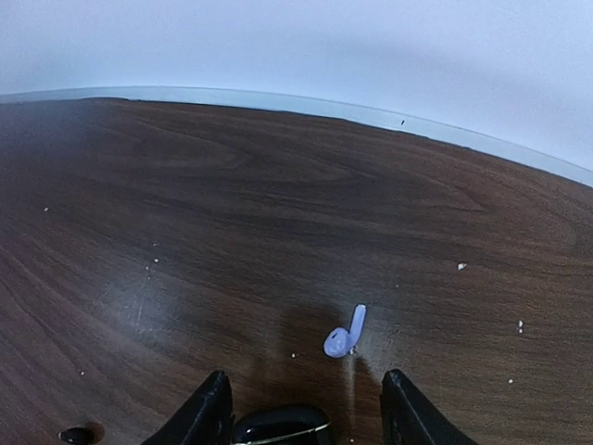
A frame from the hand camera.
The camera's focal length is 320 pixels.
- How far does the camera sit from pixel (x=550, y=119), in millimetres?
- It's roughly 194 mm from the lens.
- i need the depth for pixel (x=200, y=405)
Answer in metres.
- 0.070 m from the camera.
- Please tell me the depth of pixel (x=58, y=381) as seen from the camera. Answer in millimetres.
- Pixel (x=58, y=381) sits about 161 mm away.
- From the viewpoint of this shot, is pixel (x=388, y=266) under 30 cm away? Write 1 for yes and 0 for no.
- 1
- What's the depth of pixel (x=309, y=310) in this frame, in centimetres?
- About 18.0 cm.
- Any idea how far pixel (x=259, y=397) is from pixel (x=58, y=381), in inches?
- Roughly 6.1 in in a straight line.
